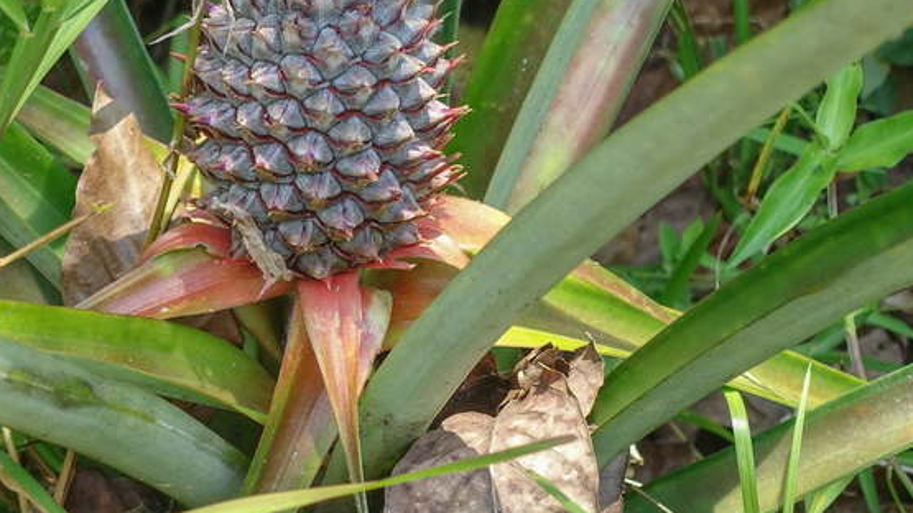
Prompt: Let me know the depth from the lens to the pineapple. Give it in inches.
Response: 29.6

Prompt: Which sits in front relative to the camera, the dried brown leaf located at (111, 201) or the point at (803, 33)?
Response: point at (803, 33)

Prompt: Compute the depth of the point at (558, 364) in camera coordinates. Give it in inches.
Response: 29.5

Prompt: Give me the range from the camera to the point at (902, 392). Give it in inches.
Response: 29.4

